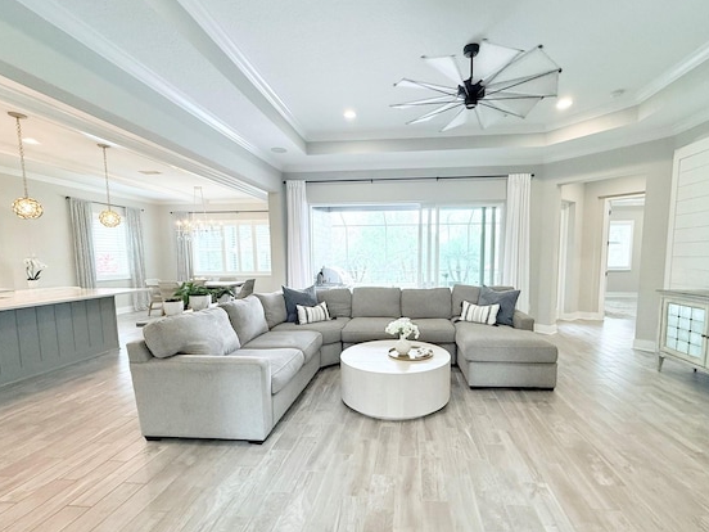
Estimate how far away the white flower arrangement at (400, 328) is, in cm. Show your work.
Edges: (384, 329), (420, 332)
Physical size ≈ 32.2 cm
Size in pixels = sqrt((420 - 384)^2 + (332 - 329)^2) = 36 px
Focal length ≈ 330 px
Distance from the camera = focal length * physical size / size in pixels = 330 * 32.2 / 36 = 295.2 cm
